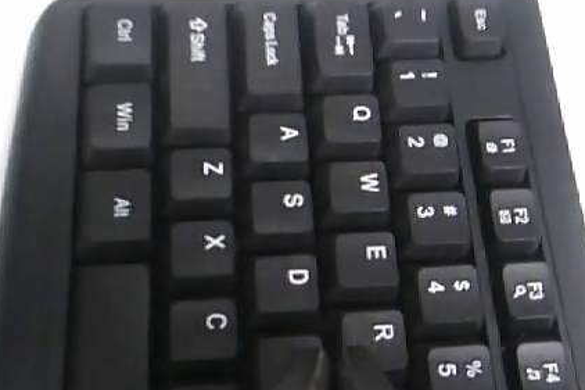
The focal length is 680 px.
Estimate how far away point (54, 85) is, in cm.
17.4
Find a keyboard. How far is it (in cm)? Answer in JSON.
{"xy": [251, 178], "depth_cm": 16.8}
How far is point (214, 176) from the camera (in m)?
0.165
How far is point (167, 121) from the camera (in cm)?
16.9
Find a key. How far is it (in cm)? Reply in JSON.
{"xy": [112, 199], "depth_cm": 16.2}
